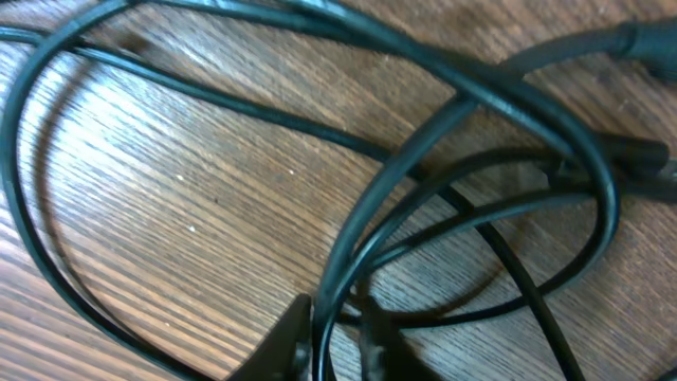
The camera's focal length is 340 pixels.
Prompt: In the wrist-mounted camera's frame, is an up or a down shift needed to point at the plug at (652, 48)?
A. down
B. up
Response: B.

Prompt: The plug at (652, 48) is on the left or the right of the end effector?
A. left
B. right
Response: B.

